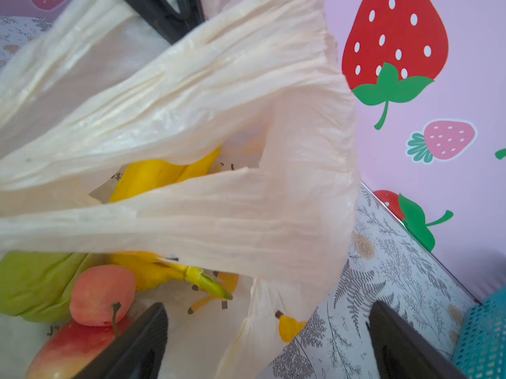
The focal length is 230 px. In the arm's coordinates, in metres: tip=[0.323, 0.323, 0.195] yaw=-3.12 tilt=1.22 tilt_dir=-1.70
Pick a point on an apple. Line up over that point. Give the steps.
Apple: at (99, 295)
Spot straight below the gripper: (196, 366)
Error right in the picture ~ -0.084 m
Error up in the picture ~ 0.031 m
Picture right, in the arm's axes = (cos(yaw), sin(yaw)) = (cos(-3.12), sin(-3.12)) = (-1.000, -0.022)
Picture up, in the arm's axes = (-sin(yaw), cos(yaw)) = (0.022, -1.000)
Move = error right * picture right + error up * picture up = -0.084 * (-1.000, -0.022) + 0.031 * (0.022, -1.000) = (0.085, -0.029) m
Goal = tip + move = (0.323, 0.323) + (0.085, -0.029) = (0.408, 0.294) m
Distance to move = sqrt(0.085**2 + (-0.029)**2) = 0.090 m
Lined up before the move (within 0.02 m)? 0.090 >= 0.02, so no
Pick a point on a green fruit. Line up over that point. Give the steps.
Green fruit: at (34, 287)
Spot straight below the gripper: (196, 366)
Error right in the picture ~ -0.128 m
Error up in the picture ~ 0.034 m
Picture right, in the arm's axes = (cos(yaw), sin(yaw)) = (cos(-3.12), sin(-3.12)) = (-1.000, -0.022)
Picture up, in the arm's axes = (-sin(yaw), cos(yaw)) = (0.022, -1.000)
Move = error right * picture right + error up * picture up = -0.128 * (-1.000, -0.022) + 0.034 * (0.022, -1.000) = (0.129, -0.031) m
Goal = tip + move = (0.323, 0.323) + (0.129, -0.031) = (0.452, 0.292) m
Distance to move = sqrt(0.129**2 + (-0.031)**2) = 0.133 m
Lined up before the move (within 0.02 m)? 0.133 >= 0.02, so no
